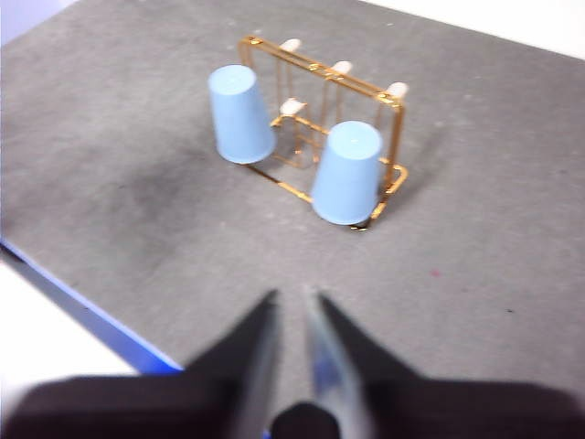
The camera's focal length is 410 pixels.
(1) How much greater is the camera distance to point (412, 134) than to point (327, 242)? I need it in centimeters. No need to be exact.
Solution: approximately 10cm
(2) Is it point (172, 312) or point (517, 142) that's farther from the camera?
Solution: point (517, 142)
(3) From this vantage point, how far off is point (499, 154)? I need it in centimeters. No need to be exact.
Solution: approximately 61cm
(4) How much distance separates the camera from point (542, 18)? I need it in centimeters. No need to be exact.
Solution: approximately 71cm
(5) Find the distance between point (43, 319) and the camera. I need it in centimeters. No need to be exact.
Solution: approximately 49cm
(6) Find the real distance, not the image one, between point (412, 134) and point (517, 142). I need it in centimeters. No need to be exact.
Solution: approximately 15cm
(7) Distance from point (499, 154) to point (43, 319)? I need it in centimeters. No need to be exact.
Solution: approximately 64cm
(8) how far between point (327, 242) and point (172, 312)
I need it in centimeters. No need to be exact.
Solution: approximately 21cm
